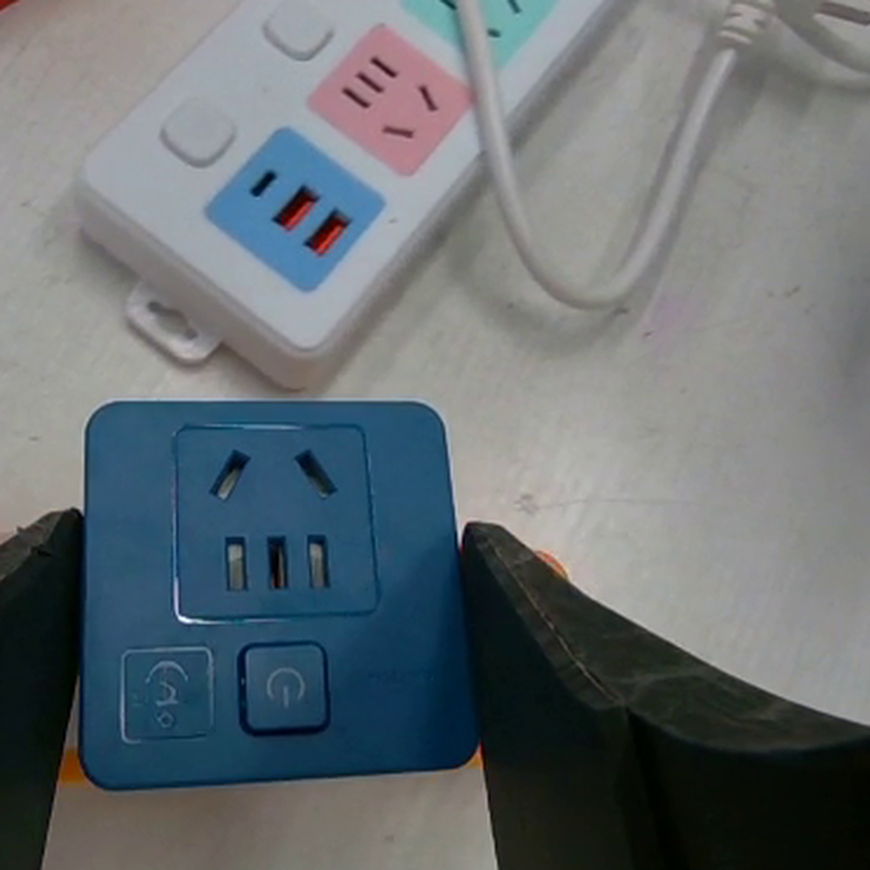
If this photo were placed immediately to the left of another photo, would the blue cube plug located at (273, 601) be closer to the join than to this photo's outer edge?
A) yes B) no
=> B
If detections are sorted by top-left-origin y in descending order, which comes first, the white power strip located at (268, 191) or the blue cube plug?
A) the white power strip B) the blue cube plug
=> B
